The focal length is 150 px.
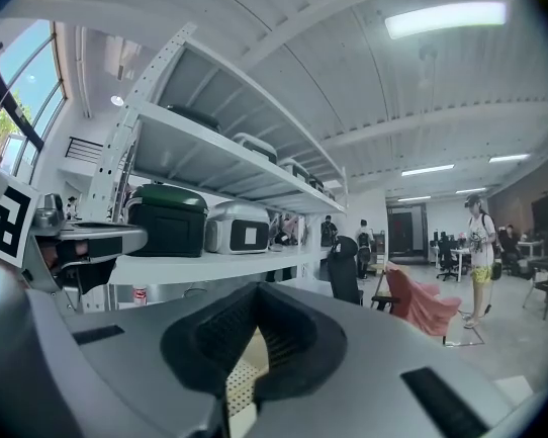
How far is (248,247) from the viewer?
0.726 meters

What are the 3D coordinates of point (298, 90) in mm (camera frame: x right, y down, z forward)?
(335, -1568, 1513)

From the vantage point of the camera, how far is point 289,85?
1442 mm

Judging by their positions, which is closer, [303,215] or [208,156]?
[208,156]

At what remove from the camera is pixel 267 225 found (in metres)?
0.809

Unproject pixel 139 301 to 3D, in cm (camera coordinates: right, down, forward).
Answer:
(-63.3, 41.4, 52.7)

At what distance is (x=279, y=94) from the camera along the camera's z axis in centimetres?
158.6

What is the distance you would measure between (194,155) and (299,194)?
702 mm

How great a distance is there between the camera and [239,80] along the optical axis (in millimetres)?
543

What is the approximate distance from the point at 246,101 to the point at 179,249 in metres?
0.812

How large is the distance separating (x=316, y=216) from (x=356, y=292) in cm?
107.5

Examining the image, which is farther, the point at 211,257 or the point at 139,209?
the point at 211,257

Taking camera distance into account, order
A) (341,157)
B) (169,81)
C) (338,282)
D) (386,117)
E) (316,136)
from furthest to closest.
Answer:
(341,157), (316,136), (386,117), (338,282), (169,81)

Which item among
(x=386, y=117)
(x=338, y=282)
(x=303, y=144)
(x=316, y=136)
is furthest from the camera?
(x=316, y=136)

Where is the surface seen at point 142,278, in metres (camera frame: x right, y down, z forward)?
(-0.298, 0.144, 0.268)

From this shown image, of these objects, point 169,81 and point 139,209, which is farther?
point 169,81

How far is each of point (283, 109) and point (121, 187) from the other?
1.009m

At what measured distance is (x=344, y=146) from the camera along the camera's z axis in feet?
7.692

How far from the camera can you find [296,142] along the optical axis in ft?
3.581

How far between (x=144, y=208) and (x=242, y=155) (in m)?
0.376

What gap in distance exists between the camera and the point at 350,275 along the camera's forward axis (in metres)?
1.108

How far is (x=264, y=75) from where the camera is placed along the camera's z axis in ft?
4.271

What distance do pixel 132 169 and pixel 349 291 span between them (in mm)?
1611
